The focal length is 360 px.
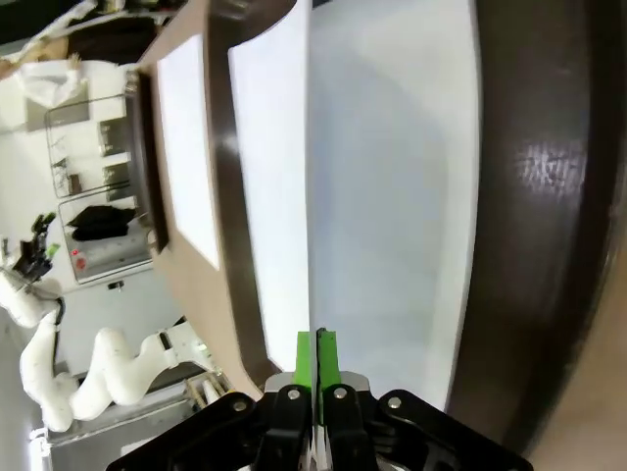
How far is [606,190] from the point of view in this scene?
0.090m

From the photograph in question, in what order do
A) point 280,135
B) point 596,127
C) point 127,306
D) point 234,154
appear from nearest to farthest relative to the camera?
1. point 596,127
2. point 280,135
3. point 234,154
4. point 127,306

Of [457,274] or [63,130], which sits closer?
[457,274]

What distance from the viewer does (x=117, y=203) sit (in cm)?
357.7

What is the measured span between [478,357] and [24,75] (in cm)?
259.3

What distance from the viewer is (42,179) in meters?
3.069

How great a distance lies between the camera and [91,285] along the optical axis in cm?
363.2

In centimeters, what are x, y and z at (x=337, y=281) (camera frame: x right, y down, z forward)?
(2.1, 2.2, 23.0)

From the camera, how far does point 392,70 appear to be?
15.3 cm

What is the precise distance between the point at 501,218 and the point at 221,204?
9.37 inches

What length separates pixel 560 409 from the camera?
0.389ft

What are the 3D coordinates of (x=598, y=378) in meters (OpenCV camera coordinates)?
(0.118, 0.053, 0.101)

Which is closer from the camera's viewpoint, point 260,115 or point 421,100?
point 421,100

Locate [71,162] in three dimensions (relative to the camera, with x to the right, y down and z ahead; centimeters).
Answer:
(-254.4, -91.9, 321.4)

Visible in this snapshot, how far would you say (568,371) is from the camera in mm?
114

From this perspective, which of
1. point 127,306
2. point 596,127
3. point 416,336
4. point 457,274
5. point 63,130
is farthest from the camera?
point 127,306

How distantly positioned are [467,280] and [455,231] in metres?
0.024

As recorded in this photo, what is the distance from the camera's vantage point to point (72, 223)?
3336 millimetres

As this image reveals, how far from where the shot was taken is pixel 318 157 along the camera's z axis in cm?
22.1

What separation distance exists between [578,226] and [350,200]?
0.128m

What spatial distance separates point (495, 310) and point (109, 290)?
437.9 centimetres

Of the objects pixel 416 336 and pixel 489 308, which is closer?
pixel 489 308

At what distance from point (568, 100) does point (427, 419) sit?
4.45 inches
